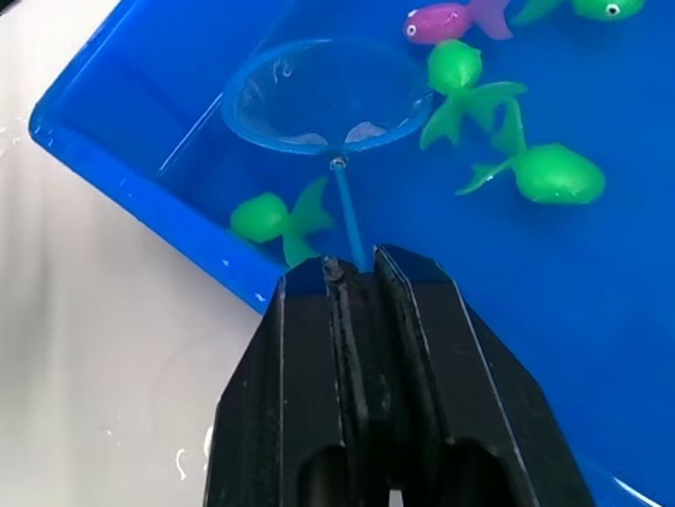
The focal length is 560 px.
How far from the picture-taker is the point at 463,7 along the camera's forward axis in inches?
7.81

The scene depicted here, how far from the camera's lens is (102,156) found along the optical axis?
0.534 feet

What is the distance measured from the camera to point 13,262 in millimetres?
275

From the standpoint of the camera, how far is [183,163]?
0.734 feet

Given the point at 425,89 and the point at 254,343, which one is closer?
the point at 254,343

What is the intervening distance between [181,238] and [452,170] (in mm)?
89

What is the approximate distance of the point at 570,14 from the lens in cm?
18.5

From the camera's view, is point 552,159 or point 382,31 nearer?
point 552,159

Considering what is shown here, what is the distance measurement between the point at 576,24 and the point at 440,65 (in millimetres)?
48

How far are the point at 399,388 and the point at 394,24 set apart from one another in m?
0.183

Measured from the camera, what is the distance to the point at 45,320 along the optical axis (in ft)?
0.823

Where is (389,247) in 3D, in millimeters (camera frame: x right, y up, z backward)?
(8, 1, -88)

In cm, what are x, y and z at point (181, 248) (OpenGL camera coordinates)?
(-3.9, 0.1, -13.7)

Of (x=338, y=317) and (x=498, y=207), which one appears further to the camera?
(x=498, y=207)

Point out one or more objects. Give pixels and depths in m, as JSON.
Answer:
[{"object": "magenta fish", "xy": [459, 17], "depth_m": 0.196}]

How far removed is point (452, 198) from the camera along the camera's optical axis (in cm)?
17.5

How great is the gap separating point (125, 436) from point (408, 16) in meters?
0.194

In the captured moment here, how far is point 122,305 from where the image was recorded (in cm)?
23.5
